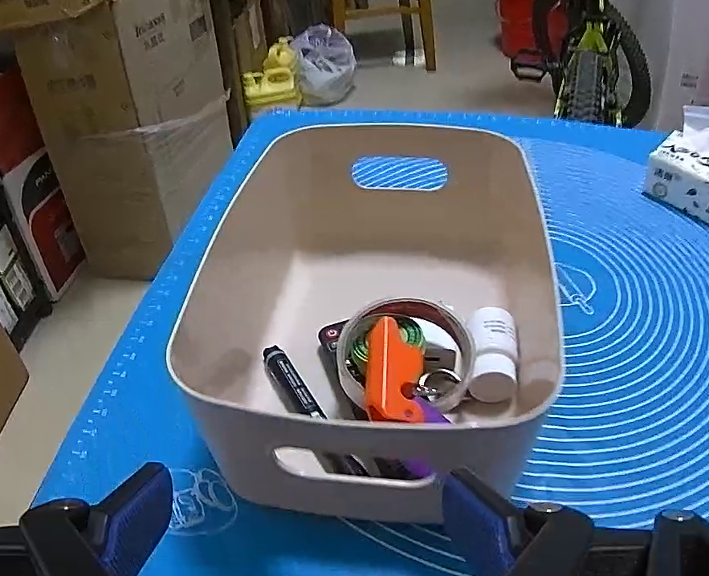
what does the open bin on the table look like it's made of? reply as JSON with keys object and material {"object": "open bin", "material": "plastic"}
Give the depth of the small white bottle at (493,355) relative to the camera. 39.0 cm
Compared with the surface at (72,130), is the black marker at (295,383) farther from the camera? No
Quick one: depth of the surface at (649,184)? 59.7 cm
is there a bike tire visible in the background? Yes, at the top right.
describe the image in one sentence A beige bin holding a marker, a roll of tape, a white bottle and an orange item sits on a blue mat in front of gripper fingers, with cardboard boxes and a bike behind.
